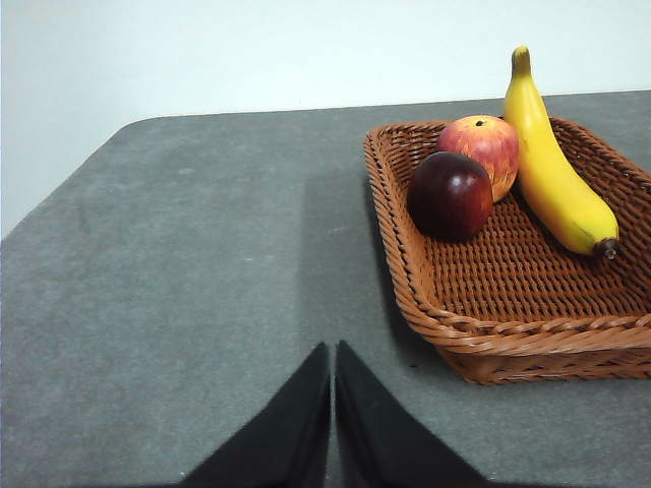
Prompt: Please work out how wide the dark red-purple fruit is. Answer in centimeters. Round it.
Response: 6 cm

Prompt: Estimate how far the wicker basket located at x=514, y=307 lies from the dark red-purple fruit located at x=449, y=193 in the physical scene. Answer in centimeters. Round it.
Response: 9 cm

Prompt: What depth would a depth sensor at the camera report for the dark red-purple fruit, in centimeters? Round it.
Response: 33 cm

